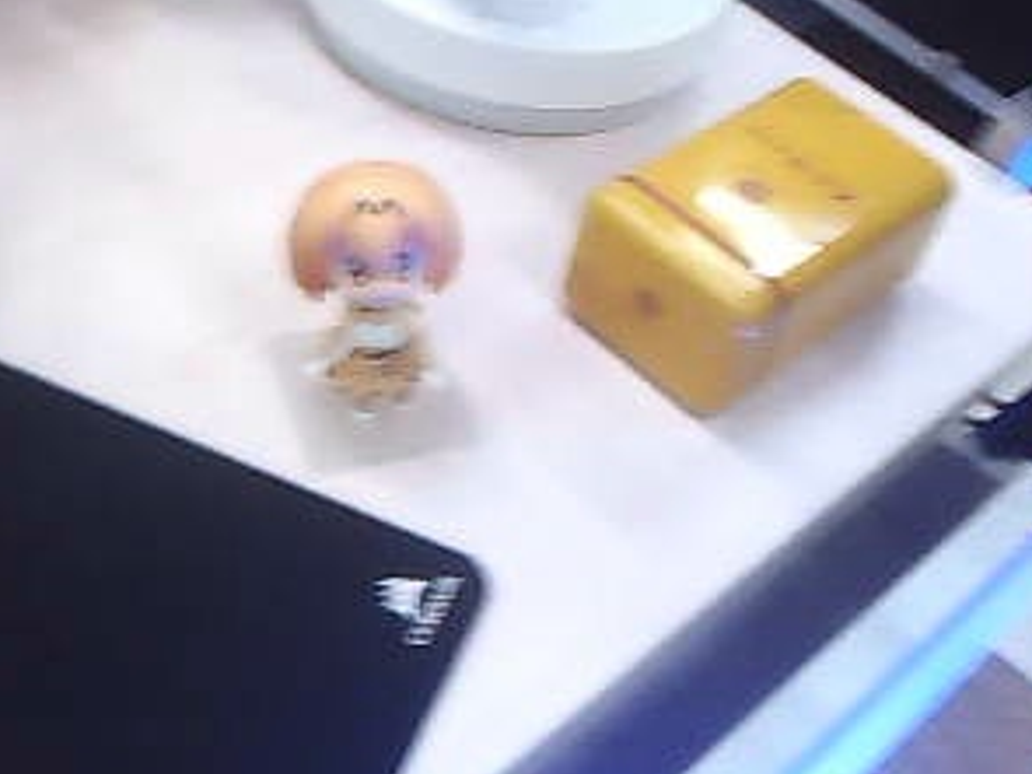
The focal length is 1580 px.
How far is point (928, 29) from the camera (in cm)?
193.8
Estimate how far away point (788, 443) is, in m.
0.59
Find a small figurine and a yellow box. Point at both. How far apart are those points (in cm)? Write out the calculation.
Small figurine: pixel (376, 222), depth ≈ 49.1 cm
Yellow box: pixel (732, 250), depth ≈ 56.2 cm
Offset across the image ≈ 12.1 cm
Depth offset = 56.2 - 49.1 = 7.1 cm
Distance = √(offset across the image² + depth offset²) = √(12.1² + 7.1²) = 14.0 cm
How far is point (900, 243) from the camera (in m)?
0.61
